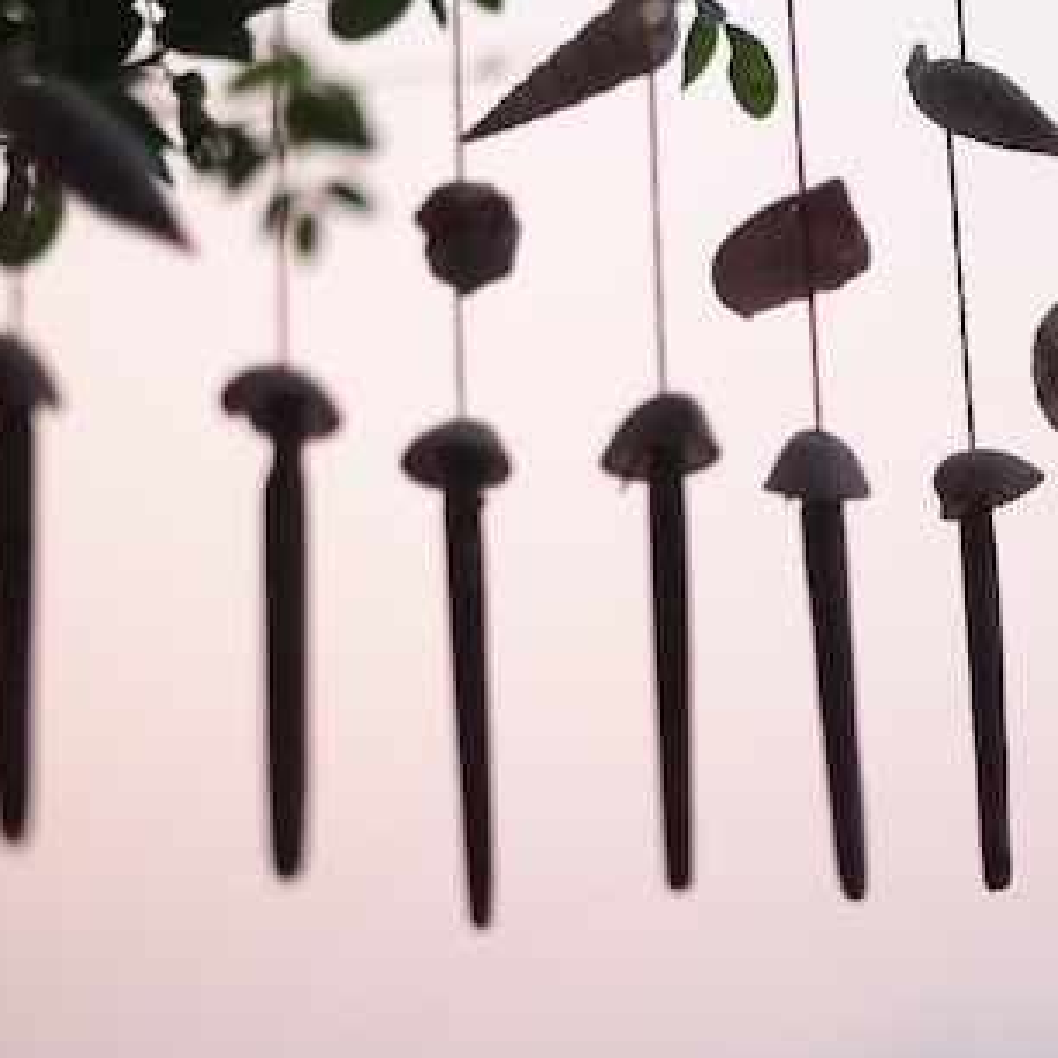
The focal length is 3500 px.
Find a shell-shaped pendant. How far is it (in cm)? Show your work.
Pixel: (592, 60)
Opposite edges: (465, 136), (672, 5)
Span in the image = √((672 − 465)² + (136 − 5)²) = 245 px
Real span ≈ 7.0 cm
Depth = focal length × real span ÷ span in the image = 3500 × 7.0 ÷ 245 = 100.0 cm
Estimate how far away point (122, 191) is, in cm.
85.2
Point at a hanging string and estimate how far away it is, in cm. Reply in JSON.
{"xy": [458, 171], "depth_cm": 100.9}
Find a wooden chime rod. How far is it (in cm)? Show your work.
Pixel: (288, 648)
Opposite edges: (288, 427), (288, 873)
Span in the image = 873 − 427 = 446 px
Real span ≈ 11.3 cm
Depth = focal length × real span ÷ span in the image = 3500 × 11.3 ÷ 446 = 88.7 cm
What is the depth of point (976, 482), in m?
1.009
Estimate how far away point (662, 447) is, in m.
0.938
